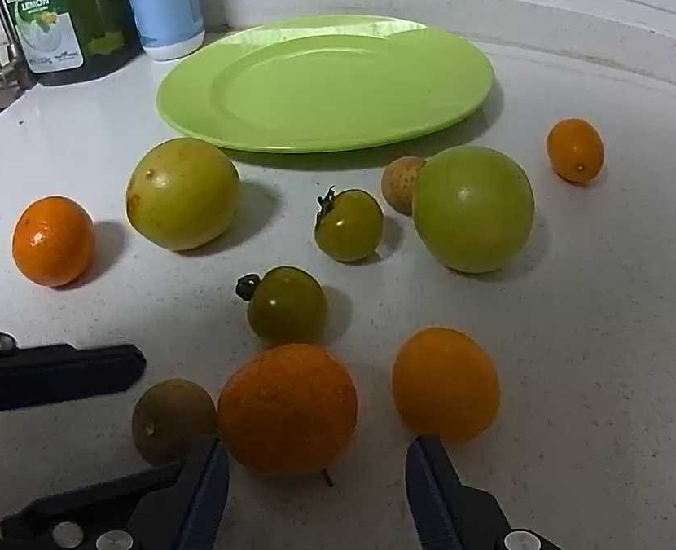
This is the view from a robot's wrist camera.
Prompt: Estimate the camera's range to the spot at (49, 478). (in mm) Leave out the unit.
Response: 145

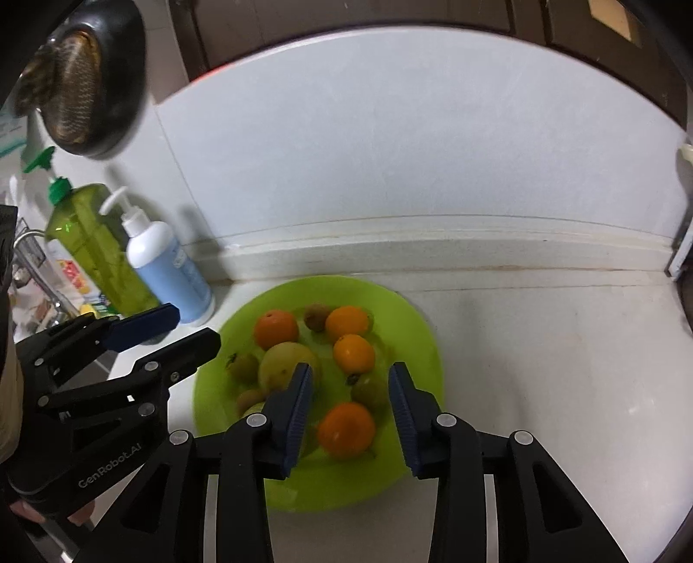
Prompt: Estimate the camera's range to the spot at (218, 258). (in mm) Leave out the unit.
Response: 305

